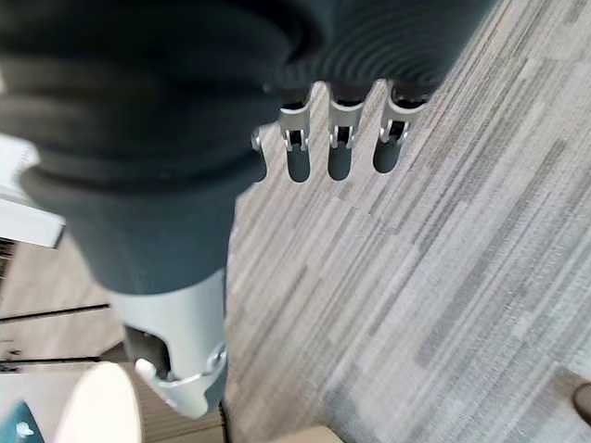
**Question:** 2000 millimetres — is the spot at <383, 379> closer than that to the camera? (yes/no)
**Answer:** yes

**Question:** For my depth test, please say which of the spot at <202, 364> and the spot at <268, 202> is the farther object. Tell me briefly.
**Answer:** Probably the spot at <268, 202>.

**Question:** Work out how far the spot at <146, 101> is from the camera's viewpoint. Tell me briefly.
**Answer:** Roughly 42 millimetres from the viewpoint.

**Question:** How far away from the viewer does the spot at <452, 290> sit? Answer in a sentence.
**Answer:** The camera is 612 millimetres from the spot at <452, 290>.

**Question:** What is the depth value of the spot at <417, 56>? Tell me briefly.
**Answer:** Around 76 millimetres.

